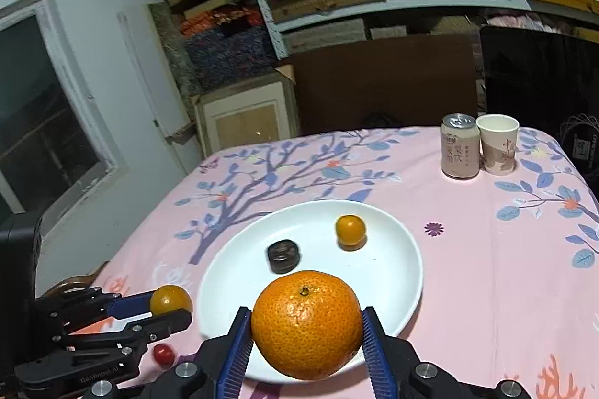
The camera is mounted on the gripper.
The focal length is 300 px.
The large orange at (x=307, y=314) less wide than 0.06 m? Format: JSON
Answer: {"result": true}
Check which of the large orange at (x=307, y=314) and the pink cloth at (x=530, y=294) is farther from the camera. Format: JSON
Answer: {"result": "pink cloth"}
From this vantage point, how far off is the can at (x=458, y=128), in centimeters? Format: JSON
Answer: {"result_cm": 37.1}
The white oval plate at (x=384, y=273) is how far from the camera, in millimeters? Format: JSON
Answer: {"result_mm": 322}
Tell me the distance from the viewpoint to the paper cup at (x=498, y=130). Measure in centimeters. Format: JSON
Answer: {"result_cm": 34.5}
